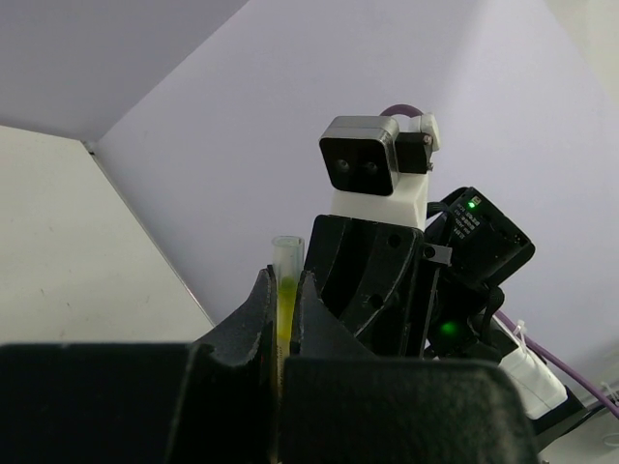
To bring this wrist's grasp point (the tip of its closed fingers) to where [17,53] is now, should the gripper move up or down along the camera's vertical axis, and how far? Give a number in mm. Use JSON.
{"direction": "up", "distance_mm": 274}

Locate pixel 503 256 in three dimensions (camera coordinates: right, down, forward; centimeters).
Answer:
(13.2, 1.5, 25.4)

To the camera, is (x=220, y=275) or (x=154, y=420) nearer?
(x=154, y=420)

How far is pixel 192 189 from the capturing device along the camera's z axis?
807 millimetres

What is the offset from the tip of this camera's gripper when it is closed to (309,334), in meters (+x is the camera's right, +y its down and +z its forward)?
(0.006, 0.005, -0.065)

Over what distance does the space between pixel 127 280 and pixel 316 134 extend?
44.1cm

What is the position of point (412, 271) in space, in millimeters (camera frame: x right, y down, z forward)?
(54, 19, 195)

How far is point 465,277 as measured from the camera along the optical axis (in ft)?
0.857

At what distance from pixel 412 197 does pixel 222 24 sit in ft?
2.355

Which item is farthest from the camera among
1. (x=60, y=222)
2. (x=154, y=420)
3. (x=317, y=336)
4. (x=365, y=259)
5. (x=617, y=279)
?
(x=617, y=279)

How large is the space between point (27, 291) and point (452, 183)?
0.698 meters

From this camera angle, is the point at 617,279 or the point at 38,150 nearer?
the point at 38,150

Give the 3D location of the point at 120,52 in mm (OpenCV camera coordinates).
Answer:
(-327, -317, 652)

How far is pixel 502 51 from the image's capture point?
68.6cm

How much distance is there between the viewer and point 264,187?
78.2 centimetres

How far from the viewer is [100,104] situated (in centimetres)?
73.4

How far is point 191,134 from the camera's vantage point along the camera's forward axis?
2.609 ft

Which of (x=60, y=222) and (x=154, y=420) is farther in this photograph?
(x=60, y=222)

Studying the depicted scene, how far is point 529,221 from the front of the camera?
0.710m

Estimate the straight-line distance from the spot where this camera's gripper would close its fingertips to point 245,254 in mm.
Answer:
667

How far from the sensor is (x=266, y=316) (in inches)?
3.77

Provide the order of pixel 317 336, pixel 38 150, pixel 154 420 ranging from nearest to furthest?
pixel 154 420 → pixel 317 336 → pixel 38 150

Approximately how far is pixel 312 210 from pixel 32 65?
0.515m

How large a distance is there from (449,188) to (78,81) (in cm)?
69.6

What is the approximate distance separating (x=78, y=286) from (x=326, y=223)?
47.5 cm

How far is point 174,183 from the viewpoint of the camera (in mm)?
813

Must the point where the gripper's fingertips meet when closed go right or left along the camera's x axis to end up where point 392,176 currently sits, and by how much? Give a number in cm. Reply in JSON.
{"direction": "right", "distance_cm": 5.3}
